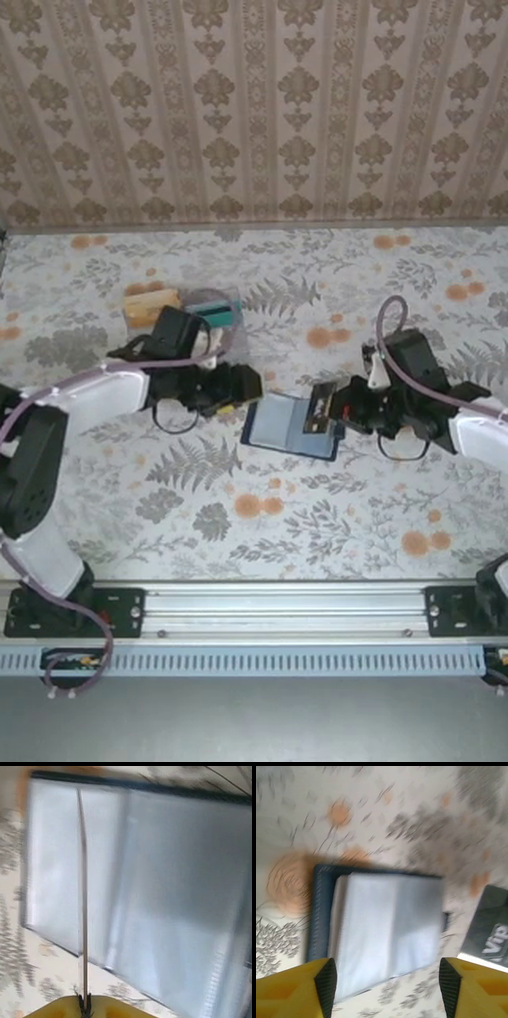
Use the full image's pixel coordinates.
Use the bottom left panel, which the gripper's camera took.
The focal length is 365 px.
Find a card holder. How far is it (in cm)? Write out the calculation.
Pixel: (190, 900)
Opposite edges: (149, 996), (181, 786)
Apparent span = √((181 − 149)² + (996 − 786)²) = 212 px
Actual span ≈ 10.1 cm
Depth = focal length × actual span ÷ apparent span = 365 × 10.1 ÷ 212 = 17.4 cm
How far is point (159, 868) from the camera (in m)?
0.168
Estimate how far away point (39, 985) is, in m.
0.253
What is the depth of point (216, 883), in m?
0.151
